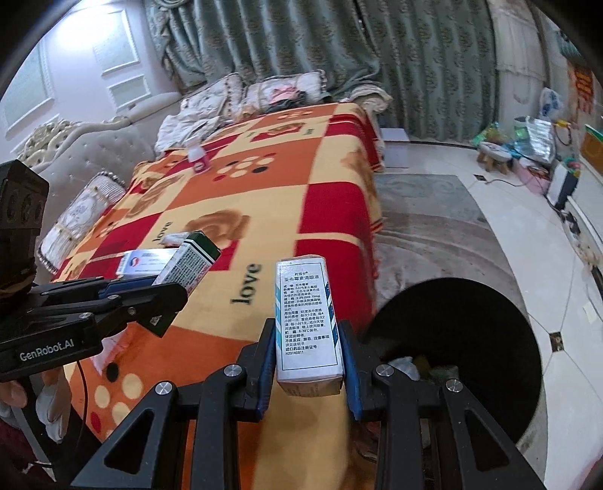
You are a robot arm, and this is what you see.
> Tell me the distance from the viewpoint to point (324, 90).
121.8 centimeters.
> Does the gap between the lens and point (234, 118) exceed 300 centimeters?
No.
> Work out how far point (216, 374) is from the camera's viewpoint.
7.2 centimeters.
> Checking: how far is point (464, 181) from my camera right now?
109.1 centimeters.
